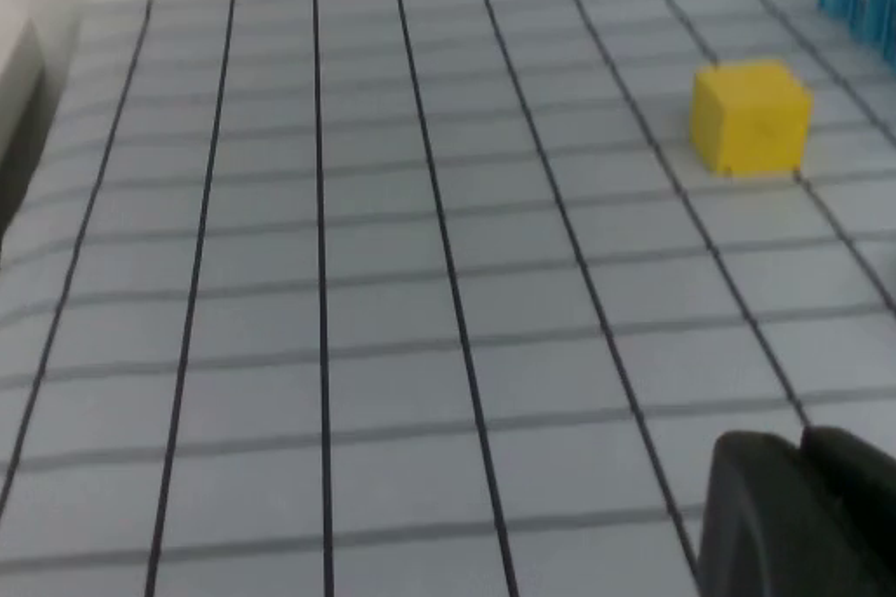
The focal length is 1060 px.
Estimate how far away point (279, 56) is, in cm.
57.0
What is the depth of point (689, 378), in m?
0.345
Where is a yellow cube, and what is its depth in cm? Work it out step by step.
Pixel: (752, 117)
Opposite edges: (689, 118), (809, 118)
Apparent span = 809 - 689 = 120 px
True span ≈ 4.9 cm
Depth = focal length × true span / apparent span = 1060 × 4.9 / 120 = 43.3 cm
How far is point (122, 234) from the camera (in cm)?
43.4
